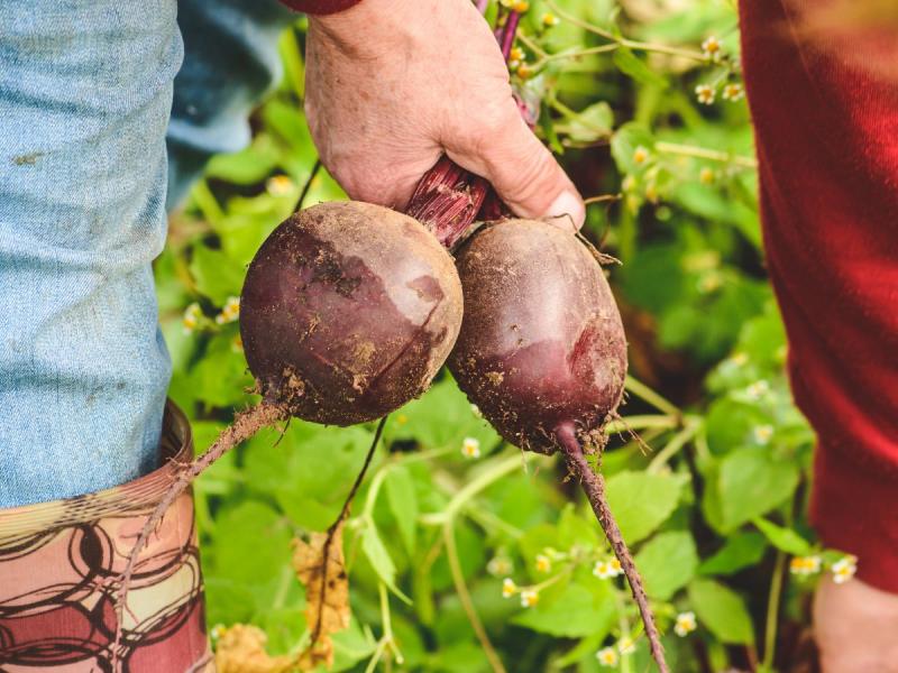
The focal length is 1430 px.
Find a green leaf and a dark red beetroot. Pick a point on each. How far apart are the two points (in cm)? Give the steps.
Green leaf: pixel (571, 612), depth ≈ 67.2 cm
Dark red beetroot: pixel (336, 329), depth ≈ 54.3 cm
Offset in the image plane ≈ 16.7 cm
Depth offset = 67.2 - 54.3 = 12.9 cm
Distance = √(offset in the image plane² + depth offset²) = √(16.7² + 12.9²) = 21.1 cm
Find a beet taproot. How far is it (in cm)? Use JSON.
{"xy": [538, 332], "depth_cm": 57.3}
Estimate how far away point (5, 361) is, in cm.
52.5
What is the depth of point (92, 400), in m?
0.551
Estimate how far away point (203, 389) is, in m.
0.727
